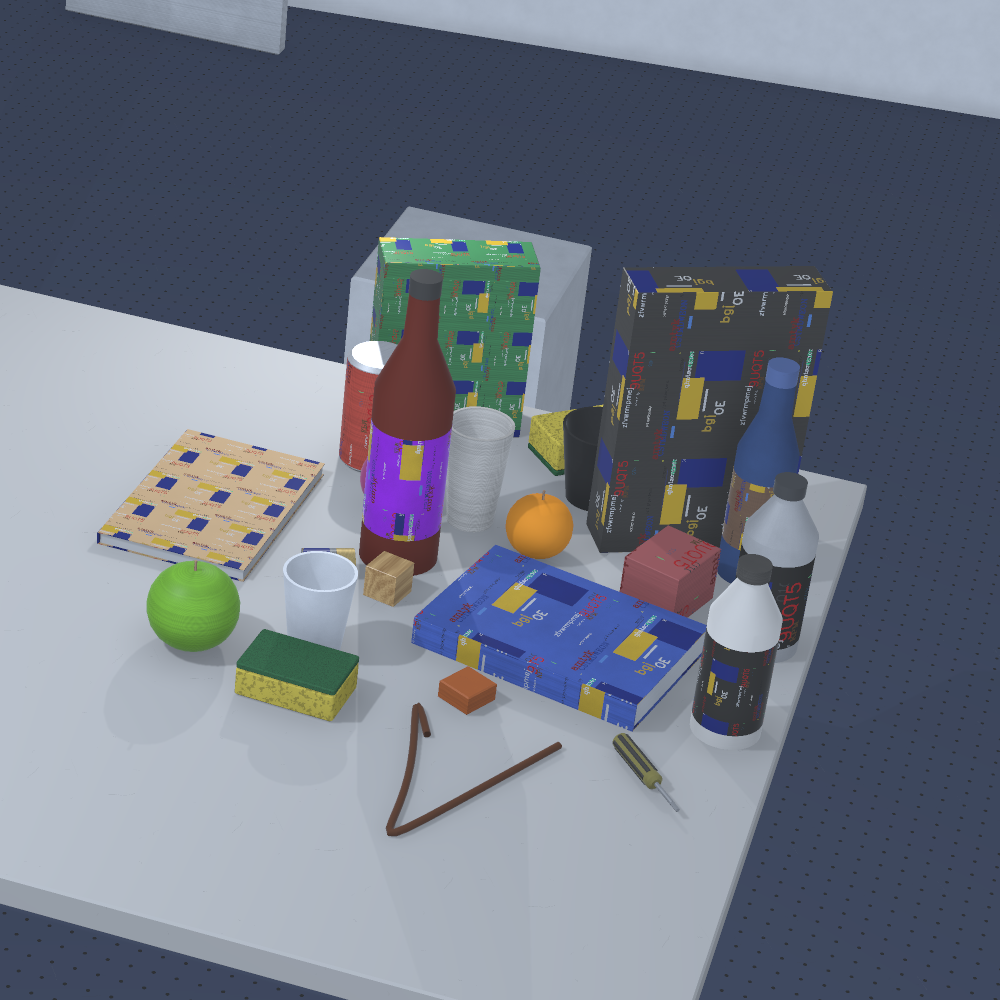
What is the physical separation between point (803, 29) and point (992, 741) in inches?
96.14

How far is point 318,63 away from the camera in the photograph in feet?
18.994

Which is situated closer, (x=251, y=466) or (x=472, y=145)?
(x=251, y=466)

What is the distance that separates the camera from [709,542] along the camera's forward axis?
266.1cm

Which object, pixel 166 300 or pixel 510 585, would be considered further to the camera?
pixel 166 300

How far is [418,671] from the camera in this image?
2.434m

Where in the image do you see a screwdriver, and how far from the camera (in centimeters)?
(640,765), 232.3 centimeters

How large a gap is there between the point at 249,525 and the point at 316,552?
179 mm

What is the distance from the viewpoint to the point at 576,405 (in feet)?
15.126

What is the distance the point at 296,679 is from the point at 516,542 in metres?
0.337

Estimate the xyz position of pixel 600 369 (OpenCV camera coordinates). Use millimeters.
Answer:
(177, -230, 4731)

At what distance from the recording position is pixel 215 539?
256.1 centimetres

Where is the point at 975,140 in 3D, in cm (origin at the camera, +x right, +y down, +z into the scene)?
(102.7, -77.7, 581.0)

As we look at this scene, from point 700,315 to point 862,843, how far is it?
1331 mm

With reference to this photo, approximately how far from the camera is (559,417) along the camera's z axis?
278.4 cm

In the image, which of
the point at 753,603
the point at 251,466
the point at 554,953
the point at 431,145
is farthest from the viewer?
the point at 431,145

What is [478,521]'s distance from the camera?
8.663ft

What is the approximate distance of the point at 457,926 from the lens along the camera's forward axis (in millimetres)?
2138
